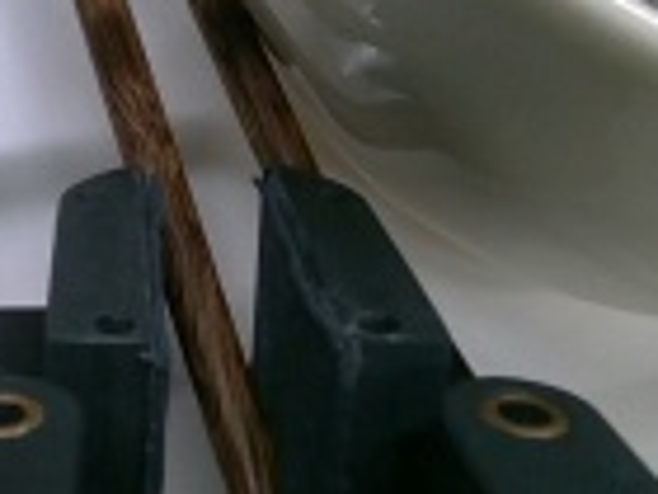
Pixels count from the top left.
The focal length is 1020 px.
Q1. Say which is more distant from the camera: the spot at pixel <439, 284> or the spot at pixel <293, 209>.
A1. spot at pixel <439, 284>

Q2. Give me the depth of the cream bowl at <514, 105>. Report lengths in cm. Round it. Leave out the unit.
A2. 8

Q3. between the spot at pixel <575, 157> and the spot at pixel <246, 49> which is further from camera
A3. spot at pixel <246, 49>

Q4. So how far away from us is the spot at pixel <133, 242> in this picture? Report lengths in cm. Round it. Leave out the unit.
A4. 9

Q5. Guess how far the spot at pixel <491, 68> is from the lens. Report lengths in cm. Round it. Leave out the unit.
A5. 8

